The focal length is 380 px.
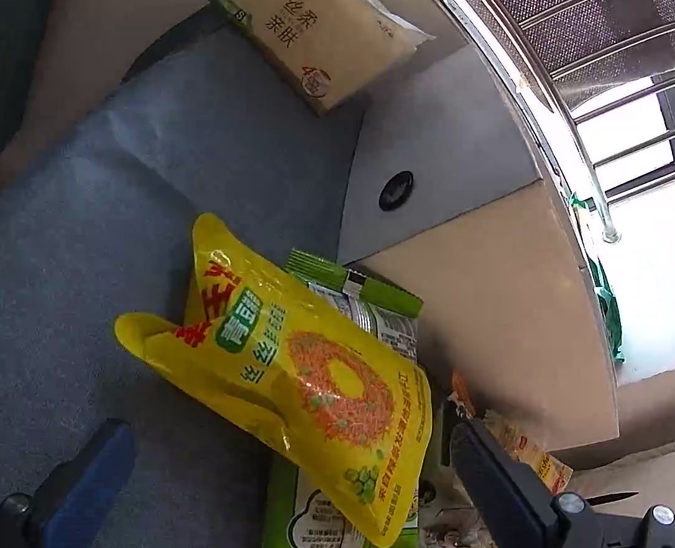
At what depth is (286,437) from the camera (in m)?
0.109

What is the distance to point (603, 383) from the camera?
0.211 meters

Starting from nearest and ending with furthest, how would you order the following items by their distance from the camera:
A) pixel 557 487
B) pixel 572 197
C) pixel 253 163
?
pixel 253 163 < pixel 557 487 < pixel 572 197

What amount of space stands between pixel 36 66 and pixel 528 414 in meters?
0.706

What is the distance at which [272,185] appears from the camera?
0.196 meters

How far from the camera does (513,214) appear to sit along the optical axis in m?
0.153

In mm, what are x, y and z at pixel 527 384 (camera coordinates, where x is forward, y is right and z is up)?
(234, 134, -73)

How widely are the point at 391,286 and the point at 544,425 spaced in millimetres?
198

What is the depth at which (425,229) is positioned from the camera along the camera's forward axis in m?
0.175

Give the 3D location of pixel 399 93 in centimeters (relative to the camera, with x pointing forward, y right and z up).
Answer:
(29.3, 5.4, 15.2)

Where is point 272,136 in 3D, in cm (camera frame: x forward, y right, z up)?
(21.1, -3.6, 8.1)

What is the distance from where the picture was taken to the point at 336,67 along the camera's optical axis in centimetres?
23.0

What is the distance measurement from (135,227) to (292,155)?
11.6 cm

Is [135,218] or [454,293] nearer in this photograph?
[135,218]

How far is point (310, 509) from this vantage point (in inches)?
4.51

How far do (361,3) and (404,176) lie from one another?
0.120 meters

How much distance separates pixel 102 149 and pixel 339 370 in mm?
126

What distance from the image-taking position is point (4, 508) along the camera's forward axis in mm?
45

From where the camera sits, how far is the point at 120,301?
0.115 meters

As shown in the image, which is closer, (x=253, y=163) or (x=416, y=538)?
(x=416, y=538)

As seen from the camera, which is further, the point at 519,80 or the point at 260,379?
the point at 519,80

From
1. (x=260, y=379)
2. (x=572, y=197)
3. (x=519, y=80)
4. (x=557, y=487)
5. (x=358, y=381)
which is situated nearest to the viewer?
(x=260, y=379)

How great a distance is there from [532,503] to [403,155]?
0.203m
